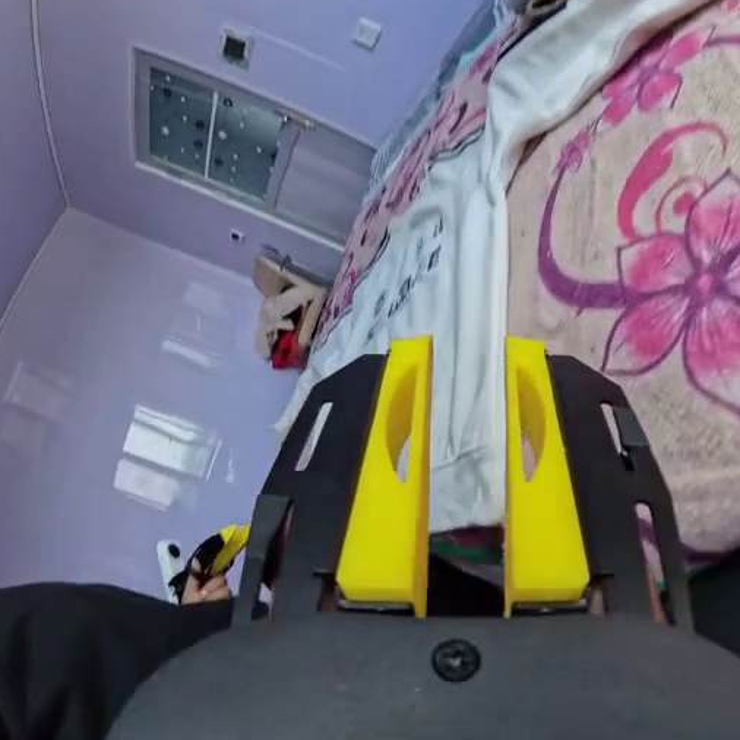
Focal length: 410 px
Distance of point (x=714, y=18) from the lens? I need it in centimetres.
15.2 cm
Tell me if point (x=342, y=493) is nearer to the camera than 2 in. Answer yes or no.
no
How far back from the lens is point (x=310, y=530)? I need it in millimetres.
73 mm
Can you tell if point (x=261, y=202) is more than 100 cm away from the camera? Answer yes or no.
yes
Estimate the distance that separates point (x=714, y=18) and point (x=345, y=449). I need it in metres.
0.361 m
